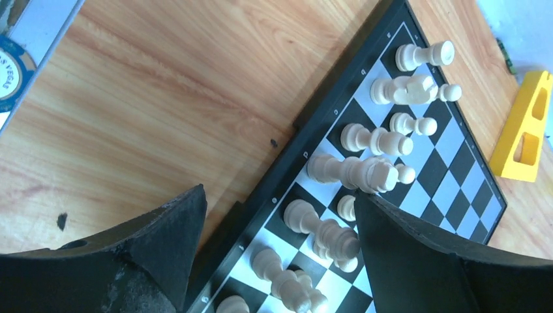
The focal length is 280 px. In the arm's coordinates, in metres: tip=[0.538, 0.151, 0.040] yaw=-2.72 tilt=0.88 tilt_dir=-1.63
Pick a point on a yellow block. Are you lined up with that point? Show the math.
Yellow block: at (525, 125)
Going straight down, the gripper lands at: (271, 188)
Error right in the picture ≈ 0.315 m
Error up in the picture ≈ 0.036 m
Picture right, in the arm's axes = (cos(yaw), sin(yaw)) = (cos(-2.72), sin(-2.72)) = (-0.912, -0.409)
Picture up, in the arm's axes = (-sin(yaw), cos(yaw)) = (0.409, -0.912)
Move = error right × picture right + error up × picture up = 0.315 × (-0.912, -0.409) + 0.036 × (0.409, -0.912) = (-0.273, -0.162) m
New position = tip + move = (0.538, 0.151) + (-0.273, -0.162) = (0.265, -0.011) m
Distance to move = √((-0.273)² + (-0.162)²) = 0.317 m
Lined up (within 0.02 m)? 0.317 ≥ 0.02, so no
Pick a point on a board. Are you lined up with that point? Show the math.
Board: at (452, 197)
Going straight down, the gripper lands at: (271, 188)
Error right in the picture ≈ 0.187 m
Error up in the picture ≈ -0.029 m
Picture right, in the arm's axes = (cos(yaw), sin(yaw)) = (cos(-2.72), sin(-2.72)) = (-0.912, -0.409)
Picture up, in the arm's axes = (-sin(yaw), cos(yaw)) = (0.409, -0.912)
Move = error right × picture right + error up × picture up = 0.187 × (-0.912, -0.409) + (-0.029) × (0.409, -0.912) = (-0.182, -0.050) m
New position = tip + move = (0.538, 0.151) + (-0.182, -0.050) = (0.356, 0.101) m
Distance to move = √((-0.182)² + (-0.050)²) = 0.189 m
Lined up (within 0.02 m)? 0.189 ≥ 0.02, so no
